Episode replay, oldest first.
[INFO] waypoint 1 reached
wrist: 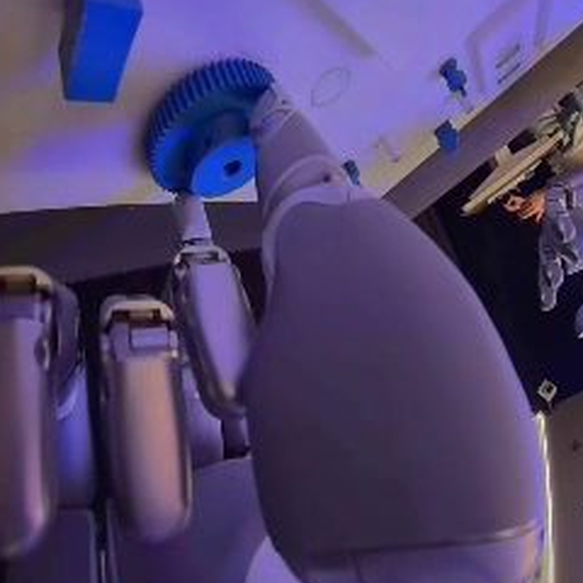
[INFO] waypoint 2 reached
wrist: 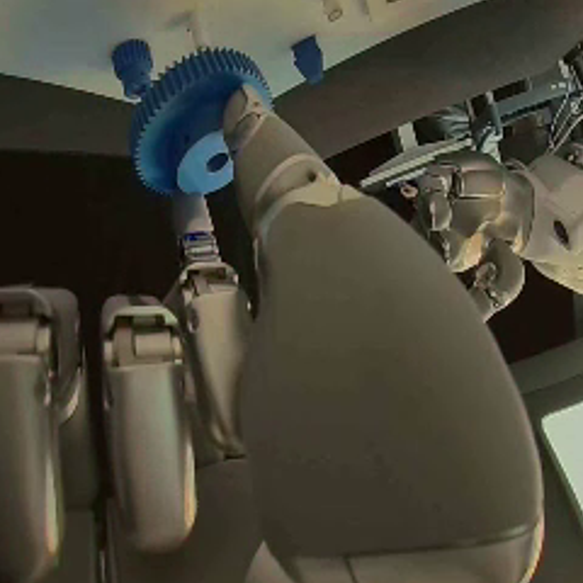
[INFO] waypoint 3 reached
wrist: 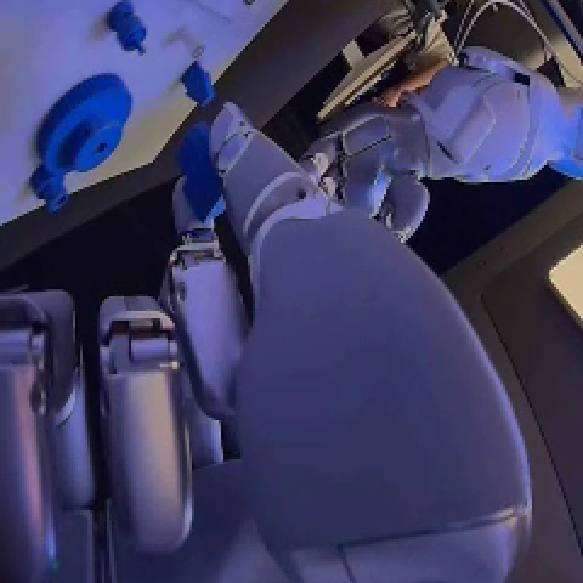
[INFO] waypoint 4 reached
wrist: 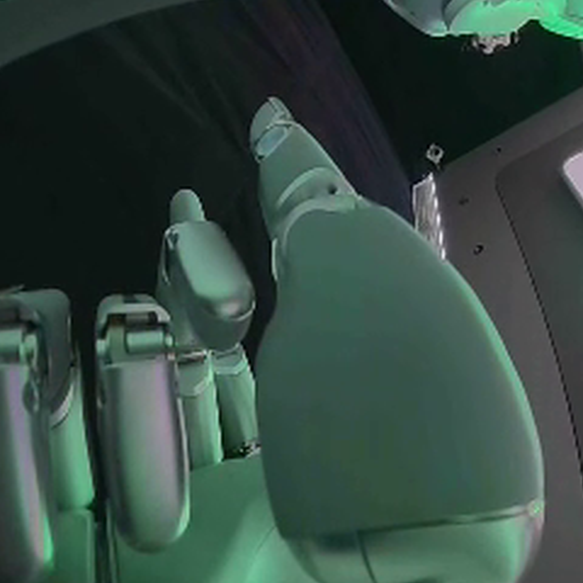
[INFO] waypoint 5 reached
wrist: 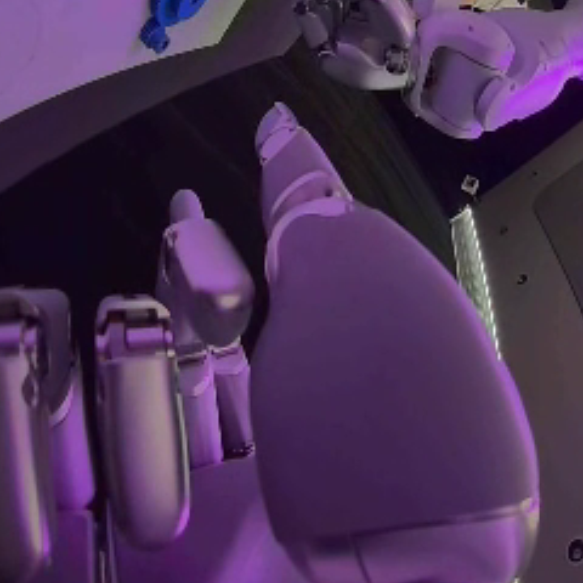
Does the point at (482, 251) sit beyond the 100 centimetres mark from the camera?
Yes.
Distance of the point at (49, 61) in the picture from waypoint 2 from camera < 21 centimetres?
Yes.
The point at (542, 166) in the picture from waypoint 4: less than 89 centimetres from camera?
No.
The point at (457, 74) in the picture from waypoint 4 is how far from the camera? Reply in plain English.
The scene depth at the point at (457, 74) in the picture from waypoint 4 is 220.2 centimetres.
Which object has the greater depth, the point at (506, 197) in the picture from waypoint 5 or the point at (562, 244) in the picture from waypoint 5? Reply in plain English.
Depth comparison of the point at (506, 197) in the picture from waypoint 5 and the point at (562, 244) in the picture from waypoint 5: the farther is the point at (506, 197) in the picture from waypoint 5.
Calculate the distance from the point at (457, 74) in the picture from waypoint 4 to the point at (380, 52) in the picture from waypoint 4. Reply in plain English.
The direct distance between the point at (457, 74) in the picture from waypoint 4 and the point at (380, 52) in the picture from waypoint 4 works out to 65.7 centimetres.
